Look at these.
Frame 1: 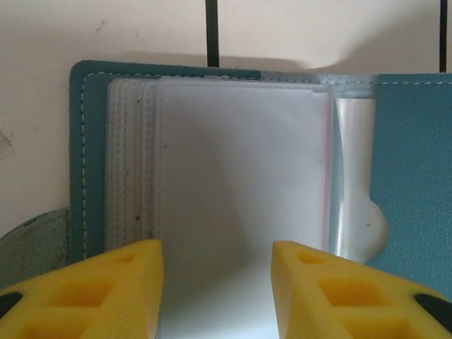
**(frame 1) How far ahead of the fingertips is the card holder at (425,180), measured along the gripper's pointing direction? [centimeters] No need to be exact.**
2

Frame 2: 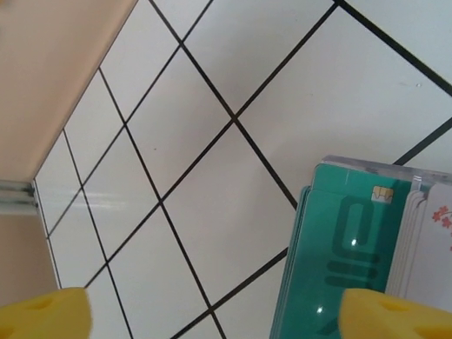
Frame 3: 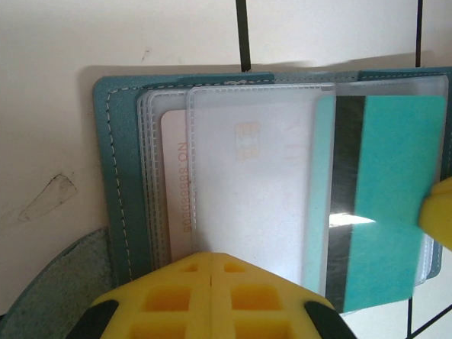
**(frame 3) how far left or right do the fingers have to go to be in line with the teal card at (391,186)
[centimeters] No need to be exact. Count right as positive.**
+7

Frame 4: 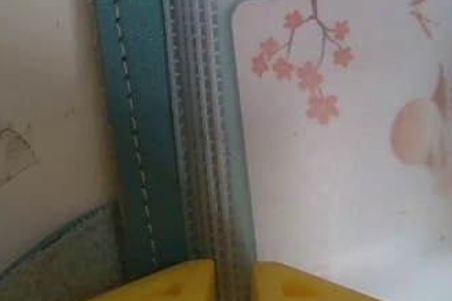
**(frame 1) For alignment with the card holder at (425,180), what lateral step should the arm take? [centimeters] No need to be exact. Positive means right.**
+6

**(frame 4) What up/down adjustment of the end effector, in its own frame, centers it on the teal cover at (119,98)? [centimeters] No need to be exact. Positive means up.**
+3

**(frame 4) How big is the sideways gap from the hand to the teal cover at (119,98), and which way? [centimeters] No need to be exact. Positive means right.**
-2

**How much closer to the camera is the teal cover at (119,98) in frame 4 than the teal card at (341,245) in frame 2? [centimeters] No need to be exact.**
5

